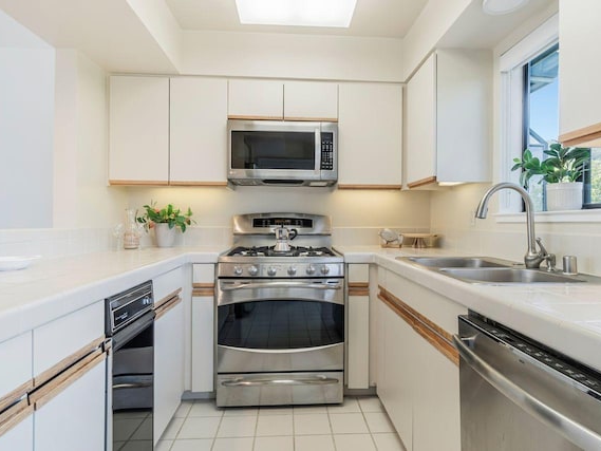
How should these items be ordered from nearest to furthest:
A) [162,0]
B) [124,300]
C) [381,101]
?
1. [124,300]
2. [162,0]
3. [381,101]

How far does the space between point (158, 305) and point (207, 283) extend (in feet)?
1.56

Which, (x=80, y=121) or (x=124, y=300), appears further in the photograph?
(x=80, y=121)

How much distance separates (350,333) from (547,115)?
1.56 metres

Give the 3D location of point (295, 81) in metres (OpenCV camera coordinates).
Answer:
(-0.03, -0.97, 2.45)

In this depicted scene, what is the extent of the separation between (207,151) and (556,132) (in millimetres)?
1979

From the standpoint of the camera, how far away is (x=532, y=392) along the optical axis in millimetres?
745

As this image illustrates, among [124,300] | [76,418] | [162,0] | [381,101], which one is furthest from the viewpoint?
[381,101]

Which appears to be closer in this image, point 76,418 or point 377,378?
point 76,418

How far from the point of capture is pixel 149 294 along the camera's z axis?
1535 millimetres

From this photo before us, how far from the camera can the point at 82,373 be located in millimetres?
1022

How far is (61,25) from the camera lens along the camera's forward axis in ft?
5.88

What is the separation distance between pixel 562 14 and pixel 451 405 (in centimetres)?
126

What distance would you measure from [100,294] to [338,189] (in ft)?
6.06

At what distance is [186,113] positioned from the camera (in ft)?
7.95

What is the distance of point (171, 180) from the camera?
7.97 ft

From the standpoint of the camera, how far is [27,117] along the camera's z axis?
7.69 feet

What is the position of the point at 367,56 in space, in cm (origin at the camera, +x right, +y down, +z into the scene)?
(46, -116, 248)

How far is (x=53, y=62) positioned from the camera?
2301 millimetres

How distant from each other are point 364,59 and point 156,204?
5.92 feet

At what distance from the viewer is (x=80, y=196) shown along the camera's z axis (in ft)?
6.96

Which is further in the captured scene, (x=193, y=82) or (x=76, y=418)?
(x=193, y=82)

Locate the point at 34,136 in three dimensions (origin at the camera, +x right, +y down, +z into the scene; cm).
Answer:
(-167, -56, 232)
